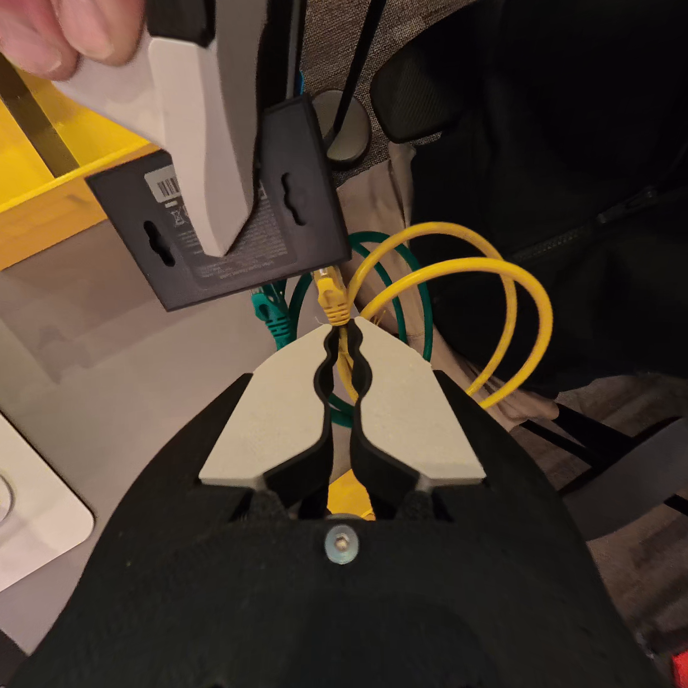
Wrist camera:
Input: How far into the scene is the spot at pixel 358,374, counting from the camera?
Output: Roughly 10.0 cm.
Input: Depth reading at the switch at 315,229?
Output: Roughly 10.5 cm.
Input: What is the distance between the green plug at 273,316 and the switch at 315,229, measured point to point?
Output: Roughly 4.8 cm.
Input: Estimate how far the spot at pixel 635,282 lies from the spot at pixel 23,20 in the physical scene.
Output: Roughly 30.5 cm.
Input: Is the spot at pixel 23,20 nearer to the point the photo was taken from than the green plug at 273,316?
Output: Yes.
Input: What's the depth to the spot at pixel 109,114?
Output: Roughly 8.1 cm.
